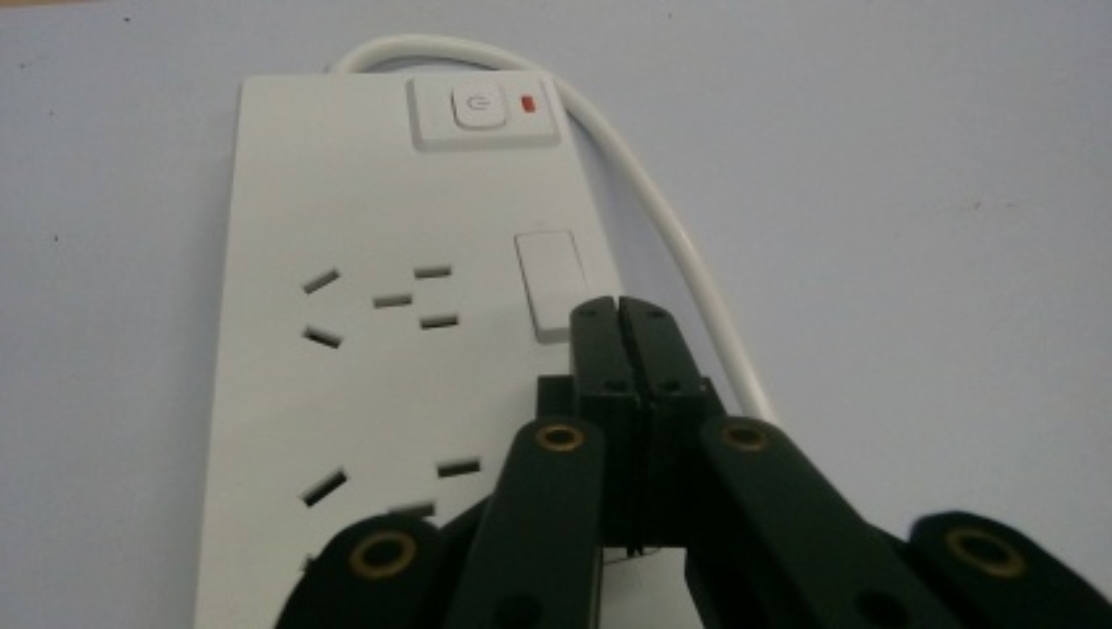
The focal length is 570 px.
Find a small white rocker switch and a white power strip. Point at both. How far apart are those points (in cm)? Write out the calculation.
Small white rocker switch: pixel (552, 279), depth ~ 12.7 cm
White power strip: pixel (397, 326), depth ~ 11.7 cm
Gap in the image plane ~ 3.3 cm
Depth gap = 12.7 - 11.7 = 1.0 cm
Distance = sqrt(gap in the image plane**2 + depth gap**2) = sqrt(3.3**2 + 1.0**2) = 3.4 cm
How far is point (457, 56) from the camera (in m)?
0.199
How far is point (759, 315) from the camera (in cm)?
16.4
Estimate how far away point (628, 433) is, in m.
0.078
